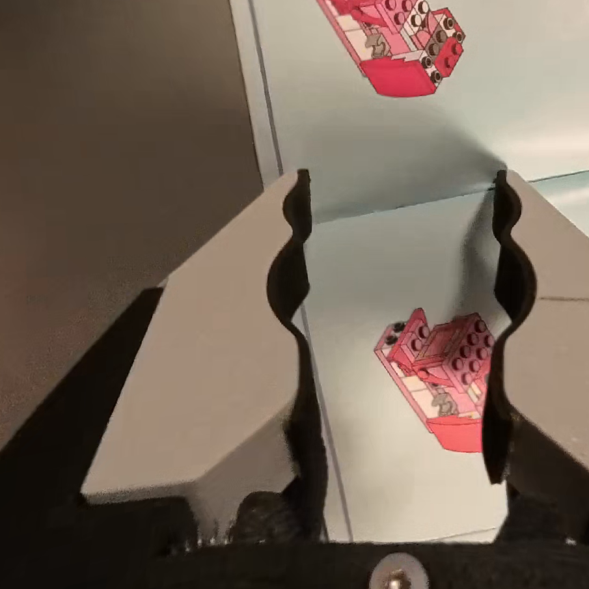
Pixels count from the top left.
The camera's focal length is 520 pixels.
Estimate the distance that separates the open instruction booklet at (455, 17) and the desk at (16, 38).
A: 12.9 cm
B: 3.5 cm
C: 24.6 cm
D: 6.7 cm
-> A
How far back from the lens is point (67, 27)?
A: 9.5 cm
B: 16.1 cm
C: 5.6 cm
-> B
Say the depth of the desk at (16, 38).
A: 4.2 cm
B: 10.4 cm
C: 16.5 cm
D: 6.6 cm
-> C
Find which of the open instruction booklet at (455, 17) and point (228, 475) lies farther from the camera.
A: point (228, 475)
B: the open instruction booklet at (455, 17)
-> B
Tell me the distance from the viewpoint to point (313, 453).
A: 25.9 cm
B: 16.7 cm
C: 40.2 cm
D: 10.8 cm
-> B
I'd like to know the distance between point (313, 453) and point (536, 100).
A: 2.8 cm
B: 5.9 cm
C: 25.8 cm
D: 12.4 cm
-> D
